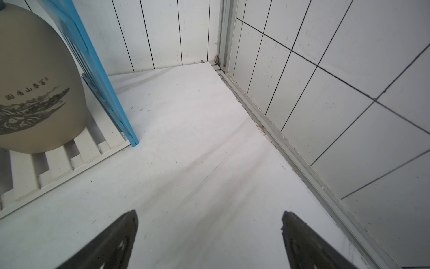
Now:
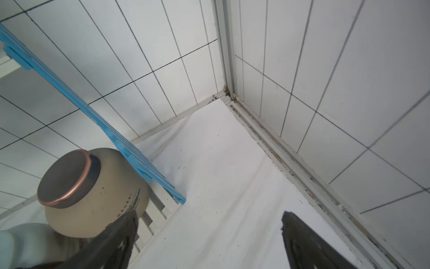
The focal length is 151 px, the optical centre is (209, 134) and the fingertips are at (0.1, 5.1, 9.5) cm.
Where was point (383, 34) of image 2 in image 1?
out of view
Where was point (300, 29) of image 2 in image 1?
out of view
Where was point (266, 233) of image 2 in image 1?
[237, 194]
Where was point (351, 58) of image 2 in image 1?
out of view
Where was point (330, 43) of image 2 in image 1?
out of view
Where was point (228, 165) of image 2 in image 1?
[204, 119]
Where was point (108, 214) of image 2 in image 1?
out of view
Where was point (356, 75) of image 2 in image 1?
out of view
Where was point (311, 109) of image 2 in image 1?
[312, 64]
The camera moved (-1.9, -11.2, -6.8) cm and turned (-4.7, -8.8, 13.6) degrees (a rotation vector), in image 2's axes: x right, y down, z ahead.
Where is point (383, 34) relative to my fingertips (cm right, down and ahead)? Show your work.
In image 1: out of view, so can't triangulate
Depth ≈ 14.2 cm
Right of the camera ≈ 16.5 cm
Down from the camera ≈ -8.8 cm
Offset = (right, down, depth) - fingertips = (16.5, -8.8, 14.2) - (0.1, 5.1, 9.5) = (16.4, -13.9, 4.7) cm
Would closing now pinch that exact spot? no
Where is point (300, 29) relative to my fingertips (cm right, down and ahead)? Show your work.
In image 1: out of view, so can't triangulate
Depth ≈ 21.0 cm
Right of the camera ≈ 12.8 cm
Down from the camera ≈ -13.7 cm
Offset = (right, down, depth) - fingertips = (12.8, -13.7, 21.0) - (0.1, 5.1, 9.5) = (12.7, -18.8, 11.5) cm
Would closing now pinch that exact spot? no
